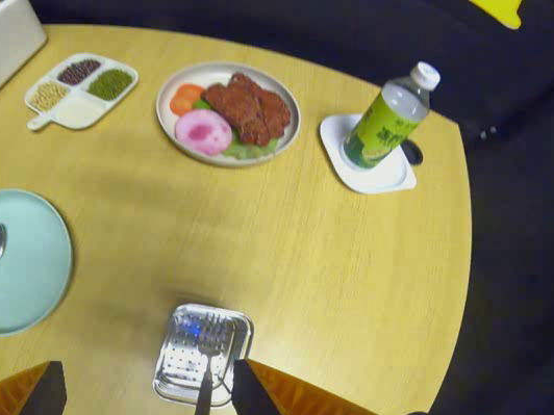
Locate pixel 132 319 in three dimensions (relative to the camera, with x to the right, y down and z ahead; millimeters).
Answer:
(-155, 145, 335)

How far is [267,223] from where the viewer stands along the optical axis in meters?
0.42

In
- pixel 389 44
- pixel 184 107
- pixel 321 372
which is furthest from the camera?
pixel 389 44

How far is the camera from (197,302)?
14.29 inches

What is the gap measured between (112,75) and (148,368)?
1.620 ft

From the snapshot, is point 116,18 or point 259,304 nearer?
point 259,304

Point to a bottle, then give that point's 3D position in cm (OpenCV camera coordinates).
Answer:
(391, 117), at (13.8, -11.6, 36.5)

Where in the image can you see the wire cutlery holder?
(201, 355)

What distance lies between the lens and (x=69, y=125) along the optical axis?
0.41 metres

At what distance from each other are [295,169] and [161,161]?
0.18 metres

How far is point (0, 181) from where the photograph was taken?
35.7 centimetres

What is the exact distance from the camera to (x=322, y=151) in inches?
19.42

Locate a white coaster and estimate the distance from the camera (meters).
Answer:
(366, 179), 0.477 meters

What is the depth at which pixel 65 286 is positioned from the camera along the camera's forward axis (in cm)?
30.8

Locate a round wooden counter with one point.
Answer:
[143,267]

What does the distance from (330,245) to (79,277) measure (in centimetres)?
31.1

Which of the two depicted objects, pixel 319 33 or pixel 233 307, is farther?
pixel 319 33

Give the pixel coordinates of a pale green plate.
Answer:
[18, 286]

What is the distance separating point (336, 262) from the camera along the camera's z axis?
422 mm

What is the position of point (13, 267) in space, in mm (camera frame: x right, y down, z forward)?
(-311, 81, 313)

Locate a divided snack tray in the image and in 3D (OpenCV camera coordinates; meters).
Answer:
(81, 92), at (-0.280, -0.216, 0.436)

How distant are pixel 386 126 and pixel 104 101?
1.267 ft

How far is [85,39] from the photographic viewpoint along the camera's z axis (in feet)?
1.69
